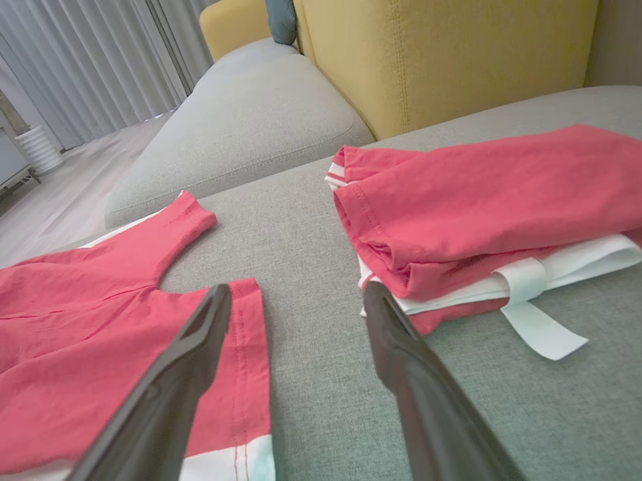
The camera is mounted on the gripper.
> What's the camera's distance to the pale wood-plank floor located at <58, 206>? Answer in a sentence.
The estimated depth of the pale wood-plank floor located at <58, 206> from the camera is 1.897 metres.
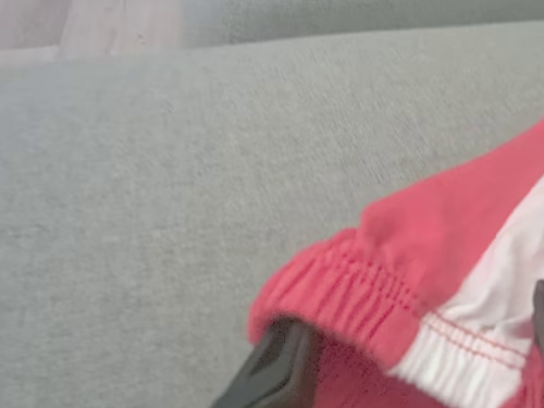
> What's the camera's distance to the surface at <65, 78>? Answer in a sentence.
The estimated depth of the surface at <65, 78> from the camera is 0.320 metres.
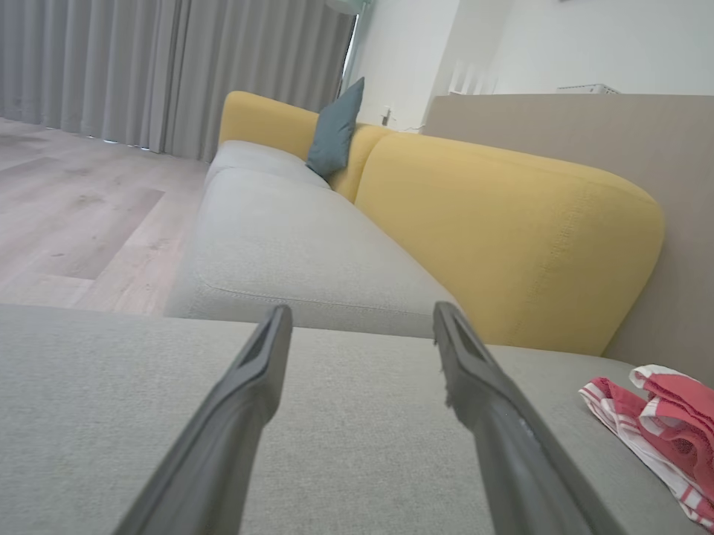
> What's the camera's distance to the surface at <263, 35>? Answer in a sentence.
The estimated depth of the surface at <263, 35> from the camera is 3.218 metres.
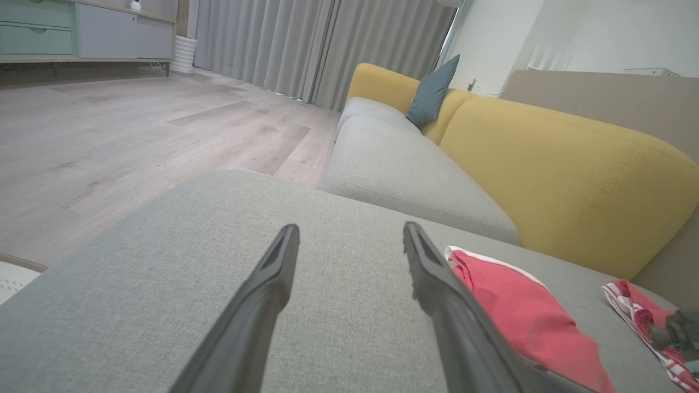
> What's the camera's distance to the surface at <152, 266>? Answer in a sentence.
The estimated depth of the surface at <152, 266> from the camera is 0.249 metres.
